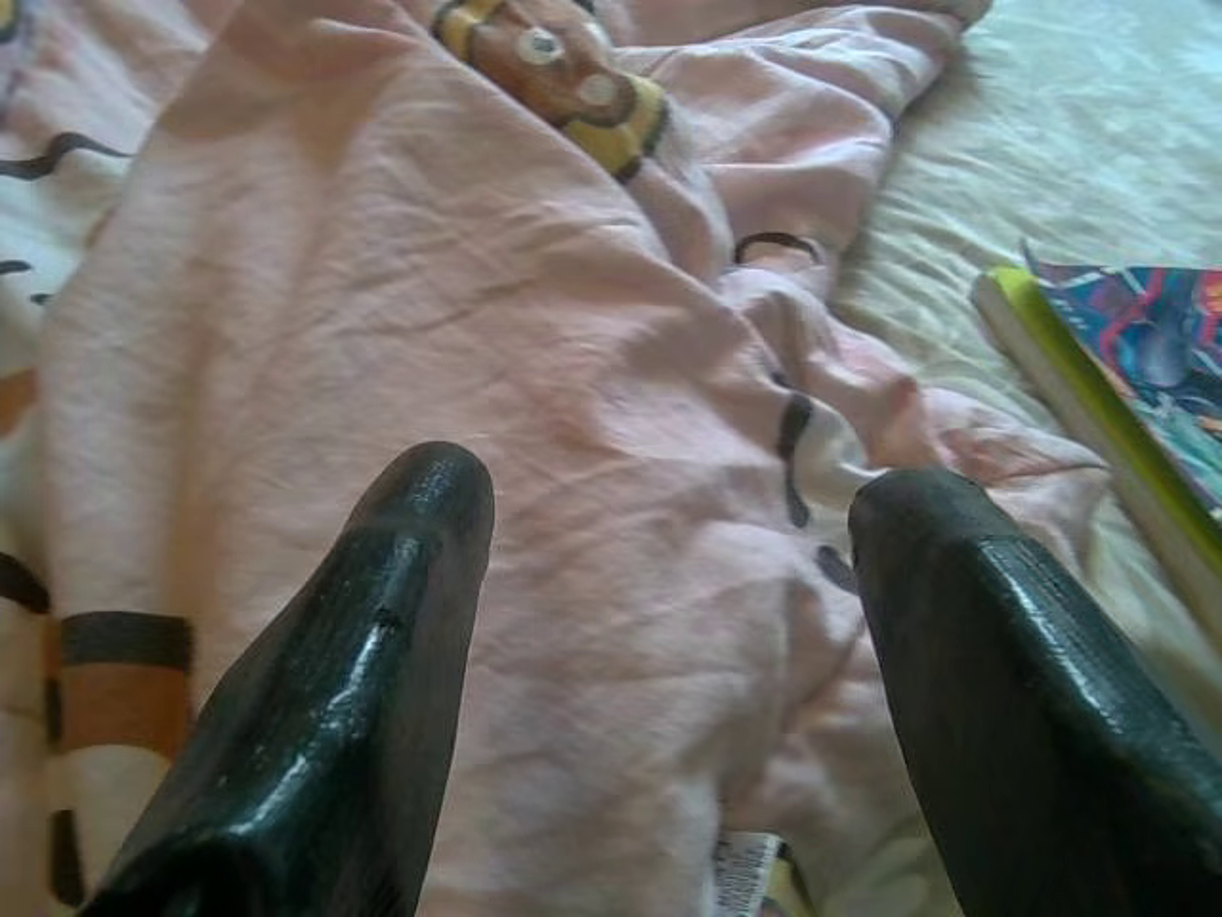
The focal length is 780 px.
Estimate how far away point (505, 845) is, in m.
0.132
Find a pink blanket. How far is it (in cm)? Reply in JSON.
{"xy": [409, 220], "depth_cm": 18.4}
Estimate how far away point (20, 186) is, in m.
0.245
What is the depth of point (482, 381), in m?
0.169
